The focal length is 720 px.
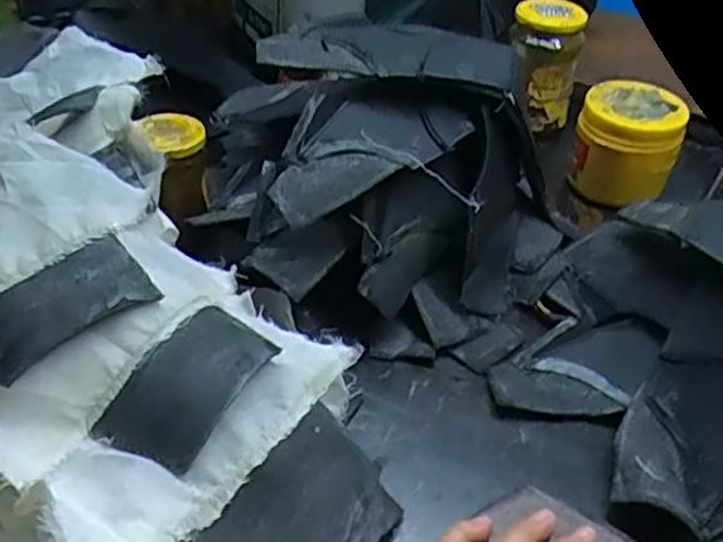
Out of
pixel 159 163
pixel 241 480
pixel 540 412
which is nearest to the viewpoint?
pixel 241 480

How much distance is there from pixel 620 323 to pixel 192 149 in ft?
1.143

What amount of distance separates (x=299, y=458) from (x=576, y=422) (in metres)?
0.202

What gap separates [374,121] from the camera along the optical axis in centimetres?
51.9

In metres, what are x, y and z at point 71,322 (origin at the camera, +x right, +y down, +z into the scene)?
(-0.169, 0.030, 0.421)

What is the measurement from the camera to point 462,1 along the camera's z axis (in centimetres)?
80.3

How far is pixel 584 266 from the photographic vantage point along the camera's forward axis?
0.586 m

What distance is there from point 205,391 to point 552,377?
0.248m

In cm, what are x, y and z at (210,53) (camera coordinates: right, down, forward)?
(-17.3, -24.8, 82.2)

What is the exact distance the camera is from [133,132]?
0.560 m

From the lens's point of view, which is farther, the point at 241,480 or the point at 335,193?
the point at 335,193

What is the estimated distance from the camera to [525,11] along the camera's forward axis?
706 mm

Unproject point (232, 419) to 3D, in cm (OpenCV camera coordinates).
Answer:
(-7.3, 8.4, 40.7)

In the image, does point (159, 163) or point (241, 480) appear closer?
point (241, 480)

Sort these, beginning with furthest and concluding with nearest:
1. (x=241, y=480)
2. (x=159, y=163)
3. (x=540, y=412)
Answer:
1. (x=159, y=163)
2. (x=540, y=412)
3. (x=241, y=480)

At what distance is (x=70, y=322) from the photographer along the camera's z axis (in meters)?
0.421

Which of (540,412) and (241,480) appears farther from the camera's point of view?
(540,412)

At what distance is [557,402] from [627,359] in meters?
0.062

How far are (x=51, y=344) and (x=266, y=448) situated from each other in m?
0.139

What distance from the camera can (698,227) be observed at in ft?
1.595

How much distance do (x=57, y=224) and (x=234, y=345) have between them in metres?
0.156

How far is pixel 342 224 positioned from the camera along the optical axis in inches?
20.09

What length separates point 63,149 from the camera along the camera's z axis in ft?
1.691
